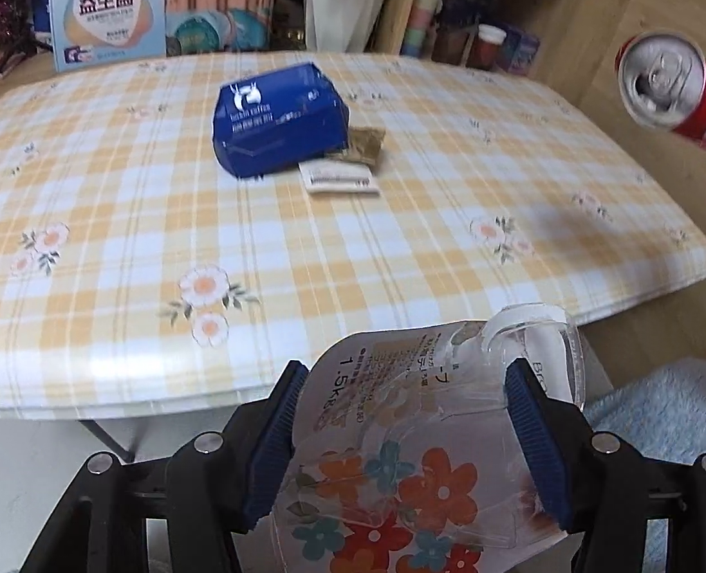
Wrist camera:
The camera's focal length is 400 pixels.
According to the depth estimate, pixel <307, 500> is twelve centimetres from the camera.
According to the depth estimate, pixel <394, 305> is thirty centimetres from the camera.
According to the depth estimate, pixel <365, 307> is thirty centimetres from the camera.
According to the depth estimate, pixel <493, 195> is forty-two centimetres from the camera.
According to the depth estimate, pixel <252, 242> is thirty-two centimetres from the camera.
